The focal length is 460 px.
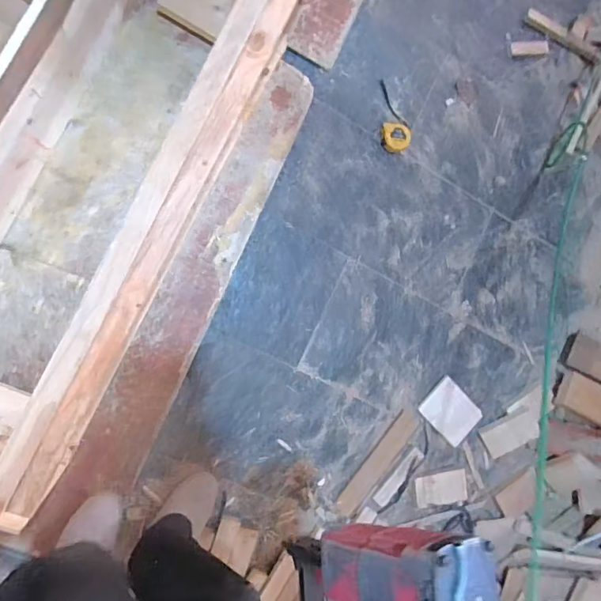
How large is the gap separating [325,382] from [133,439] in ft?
1.470

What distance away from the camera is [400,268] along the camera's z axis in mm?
1141

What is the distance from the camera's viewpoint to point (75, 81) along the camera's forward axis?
2.914 ft

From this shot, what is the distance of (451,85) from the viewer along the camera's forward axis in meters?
1.151

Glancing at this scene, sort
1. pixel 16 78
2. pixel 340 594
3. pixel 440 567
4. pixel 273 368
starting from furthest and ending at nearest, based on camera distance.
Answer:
pixel 273 368
pixel 16 78
pixel 340 594
pixel 440 567

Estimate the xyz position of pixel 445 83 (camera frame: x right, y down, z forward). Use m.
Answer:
(0.365, -0.546, 1.149)

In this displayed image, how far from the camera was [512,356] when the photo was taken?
4.012ft

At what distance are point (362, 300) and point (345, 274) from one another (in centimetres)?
7.6

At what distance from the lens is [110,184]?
945 millimetres

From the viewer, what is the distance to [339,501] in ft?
3.579

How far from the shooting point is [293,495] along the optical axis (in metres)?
1.082

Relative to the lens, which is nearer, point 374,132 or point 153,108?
point 153,108

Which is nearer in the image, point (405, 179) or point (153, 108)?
point (153, 108)

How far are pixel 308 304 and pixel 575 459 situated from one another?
2.711 feet

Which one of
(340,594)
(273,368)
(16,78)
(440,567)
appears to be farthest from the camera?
(273,368)

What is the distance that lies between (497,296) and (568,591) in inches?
29.86

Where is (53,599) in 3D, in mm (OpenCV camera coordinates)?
(-252, 304, 465)

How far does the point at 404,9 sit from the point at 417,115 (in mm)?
258

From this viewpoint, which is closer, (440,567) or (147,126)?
(440,567)

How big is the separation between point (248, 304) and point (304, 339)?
0.156 meters

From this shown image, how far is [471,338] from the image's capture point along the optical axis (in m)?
1.187

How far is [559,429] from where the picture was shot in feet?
4.004

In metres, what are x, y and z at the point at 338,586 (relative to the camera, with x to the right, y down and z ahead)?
(0.033, 0.255, 0.407)
